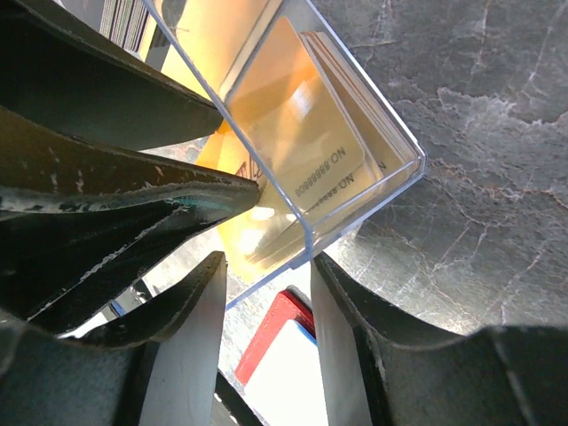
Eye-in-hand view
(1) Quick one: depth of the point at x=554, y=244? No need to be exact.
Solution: About 11 centimeters.
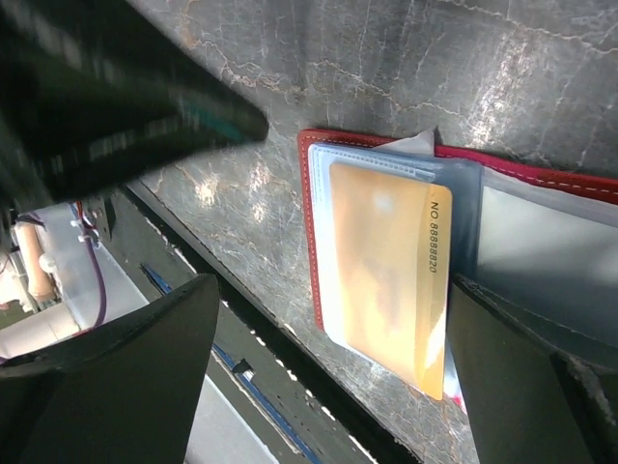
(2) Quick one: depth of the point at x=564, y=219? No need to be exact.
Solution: About 11 centimeters.
